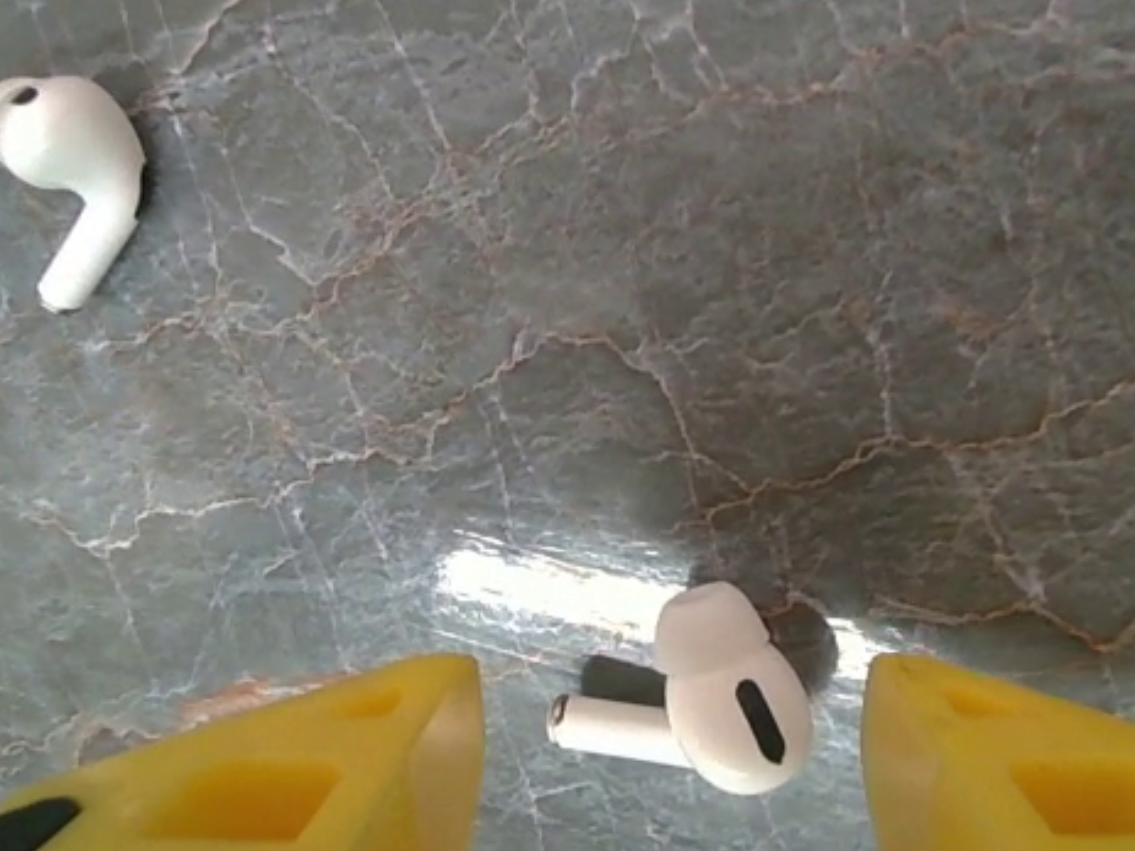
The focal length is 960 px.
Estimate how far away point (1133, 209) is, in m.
0.09
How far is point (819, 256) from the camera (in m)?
0.10
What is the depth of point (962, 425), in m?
0.10
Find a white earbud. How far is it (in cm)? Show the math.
Location: (62, 136)
Endpoints: (36, 78), (108, 266)
Size in the image = √((108 - 36)² + (266 - 78)²) = 201 px
Actual size ≈ 2.6 cm
Distance from the camera = focal length · actual size / size in the image = 960 · 2.6 / 201 = 12.4 cm
